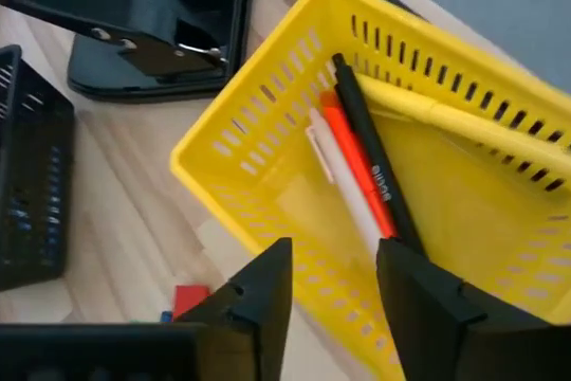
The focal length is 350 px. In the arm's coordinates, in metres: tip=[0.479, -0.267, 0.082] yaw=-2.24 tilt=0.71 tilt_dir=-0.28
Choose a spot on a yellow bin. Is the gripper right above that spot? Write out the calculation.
Yellow bin: pixel (531, 232)
Where the gripper would land: (369, 267)
Error right in the image ≈ 0.073 m
Error up in the image ≈ 0.013 m
Image right, in the arm's axes = (cos(yaw), sin(yaw)) = (cos(-2.24), sin(-2.24)) = (-0.620, -0.784)
Image up, in the arm's axes = (-sin(yaw), cos(yaw)) = (0.784, -0.620)
Move = error right × image right + error up × image up = 0.073 × (-0.620, -0.784) + 0.013 × (0.784, -0.620) = (-0.035, -0.065) m
Target = tip + move = (0.479, -0.267) + (-0.035, -0.065) = (0.444, -0.332) m
Length of the move = √((-0.035)² + (-0.065)²) = 0.074 m
Lined up (within 0.02 m)? 0.074 ≥ 0.02, so no
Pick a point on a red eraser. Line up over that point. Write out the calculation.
Red eraser: pixel (189, 294)
Where the gripper would land: (369, 267)
Error right in the image ≈ -0.103 m
Error up in the image ≈ -0.014 m
Image right, in the arm's axes = (cos(yaw), sin(yaw)) = (cos(-2.24), sin(-2.24)) = (-0.620, -0.784)
Image up, in the arm's axes = (-sin(yaw), cos(yaw)) = (0.784, -0.620)
Move = error right × image right + error up × image up = -0.103 × (-0.620, -0.784) + (-0.014) × (0.784, -0.620) = (0.053, 0.089) m
Target = tip + move = (0.479, -0.267) + (0.053, 0.089) = (0.532, -0.178) m
Length of the move = √(0.053² + 0.089²) = 0.104 m
Lined up to begin with (within 0.02 m)? 0.104 ≥ 0.02, so no
